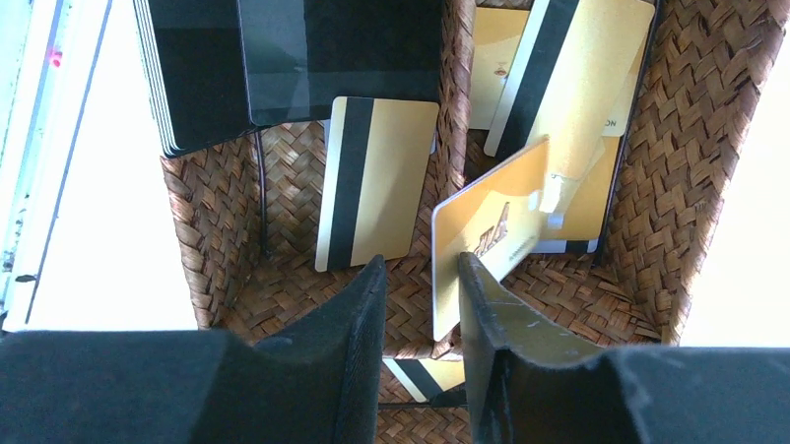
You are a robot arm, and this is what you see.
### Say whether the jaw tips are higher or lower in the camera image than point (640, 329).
higher

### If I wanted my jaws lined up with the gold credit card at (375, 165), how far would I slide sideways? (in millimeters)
left 23 millimeters

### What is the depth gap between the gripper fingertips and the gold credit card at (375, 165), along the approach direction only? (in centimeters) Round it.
approximately 6 centimeters

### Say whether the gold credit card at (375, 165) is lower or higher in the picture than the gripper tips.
higher

